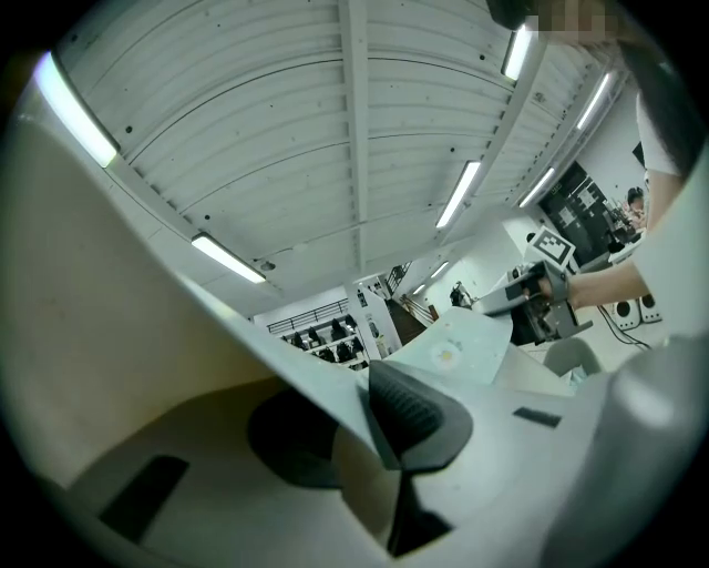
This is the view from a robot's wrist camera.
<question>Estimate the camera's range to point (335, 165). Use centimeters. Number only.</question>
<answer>148.8</answer>
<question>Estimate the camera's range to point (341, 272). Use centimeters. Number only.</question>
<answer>365.4</answer>
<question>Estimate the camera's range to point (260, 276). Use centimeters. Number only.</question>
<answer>213.1</answer>
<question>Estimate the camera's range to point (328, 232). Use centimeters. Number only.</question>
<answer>240.9</answer>
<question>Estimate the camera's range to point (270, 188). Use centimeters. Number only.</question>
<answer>145.4</answer>
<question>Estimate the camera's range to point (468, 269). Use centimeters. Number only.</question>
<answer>444.2</answer>
